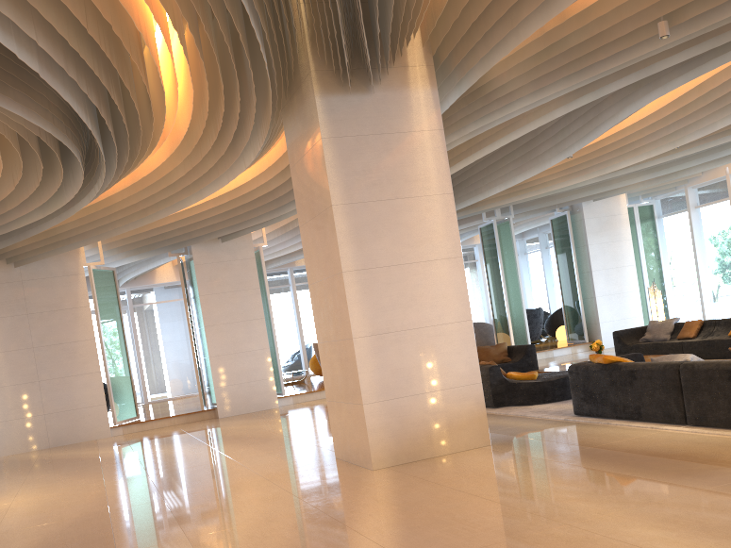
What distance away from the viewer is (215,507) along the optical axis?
7038 millimetres

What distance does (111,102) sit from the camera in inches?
410

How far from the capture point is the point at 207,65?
31.8 ft

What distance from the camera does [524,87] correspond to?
9.36 metres

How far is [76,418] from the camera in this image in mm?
16153

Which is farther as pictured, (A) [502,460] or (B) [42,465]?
(B) [42,465]

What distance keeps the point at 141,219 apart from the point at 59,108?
5.75m

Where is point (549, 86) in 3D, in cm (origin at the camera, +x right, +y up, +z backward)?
(197, 200, -917)

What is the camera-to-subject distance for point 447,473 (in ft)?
22.8

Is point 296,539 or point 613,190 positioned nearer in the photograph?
point 296,539

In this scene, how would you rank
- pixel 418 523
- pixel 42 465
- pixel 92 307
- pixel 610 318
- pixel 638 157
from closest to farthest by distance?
pixel 418 523
pixel 42 465
pixel 638 157
pixel 610 318
pixel 92 307

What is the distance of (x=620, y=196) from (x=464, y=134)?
11.0 metres

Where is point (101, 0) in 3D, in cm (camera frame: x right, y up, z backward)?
(-190, 196, -628)

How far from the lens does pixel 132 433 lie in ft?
53.7

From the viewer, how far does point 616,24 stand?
26.6 ft

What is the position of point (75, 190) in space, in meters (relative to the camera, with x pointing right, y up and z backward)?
(-3.54, 1.01, -10.42)

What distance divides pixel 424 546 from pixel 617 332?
11.4 meters

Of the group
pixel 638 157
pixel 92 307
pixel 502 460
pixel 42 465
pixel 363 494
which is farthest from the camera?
pixel 92 307

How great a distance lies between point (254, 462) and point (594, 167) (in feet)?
30.7

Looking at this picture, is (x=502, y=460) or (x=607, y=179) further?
(x=607, y=179)

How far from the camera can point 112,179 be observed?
1097cm

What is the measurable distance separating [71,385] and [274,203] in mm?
5640

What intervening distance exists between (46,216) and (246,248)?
17.7 ft
